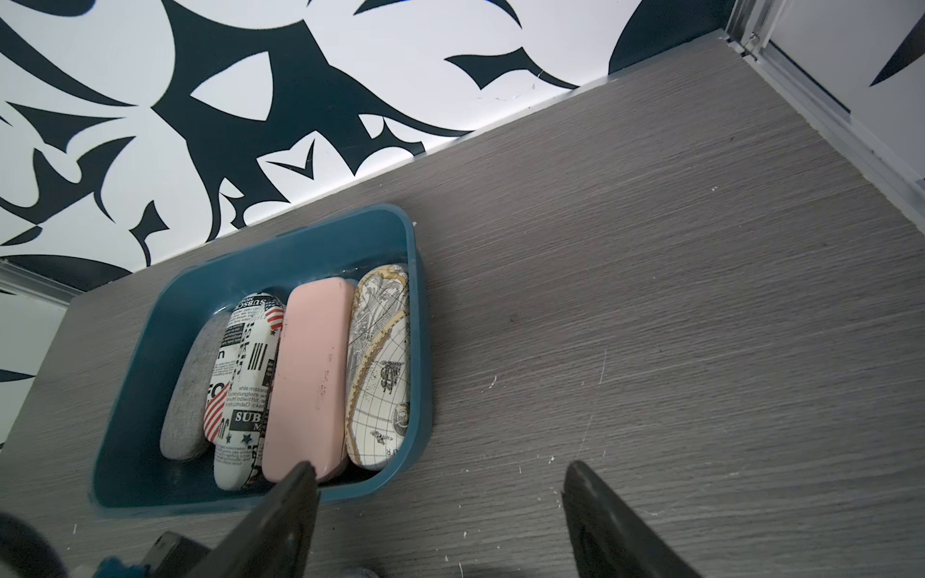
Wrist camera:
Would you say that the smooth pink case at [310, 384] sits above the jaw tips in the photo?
yes
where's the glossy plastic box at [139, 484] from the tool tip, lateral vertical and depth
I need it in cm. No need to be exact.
left: 31 cm, then down: 22 cm, then forward: 15 cm
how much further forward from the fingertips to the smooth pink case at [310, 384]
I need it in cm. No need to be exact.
15 cm
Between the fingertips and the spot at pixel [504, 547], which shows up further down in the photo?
the spot at pixel [504, 547]
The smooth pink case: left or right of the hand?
left
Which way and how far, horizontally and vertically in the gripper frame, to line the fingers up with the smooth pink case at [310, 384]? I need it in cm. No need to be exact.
left: 12 cm, then down: 10 cm
